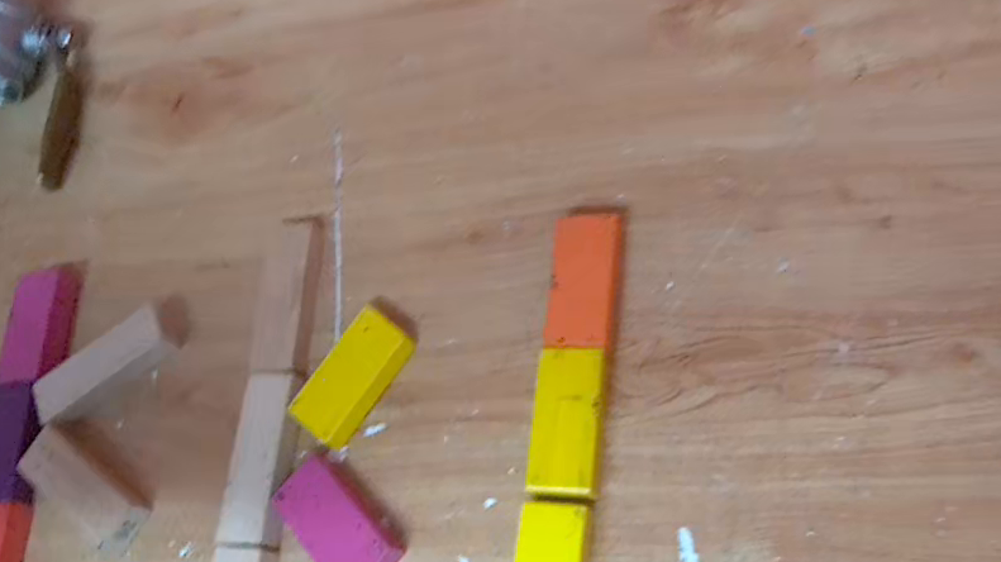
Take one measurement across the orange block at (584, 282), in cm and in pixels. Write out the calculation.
Real size ≈ 6.2 cm
Edges: (577, 347), (592, 212)
Size in pixels = √((592 − 577)² + (347 − 212)²) = 136 px
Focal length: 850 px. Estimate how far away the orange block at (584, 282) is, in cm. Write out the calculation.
Distance = focal length × real size / size in pixels = 850 × 6.2 / 136 = 38.8 cm
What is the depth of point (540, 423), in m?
0.366
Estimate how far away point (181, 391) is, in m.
0.442
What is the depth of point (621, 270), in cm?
39.9
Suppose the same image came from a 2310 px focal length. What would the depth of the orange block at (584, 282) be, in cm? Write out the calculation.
Distance = focal length × real size / size in pixels = 2310 × 6.2 / 136 = 105.3 cm
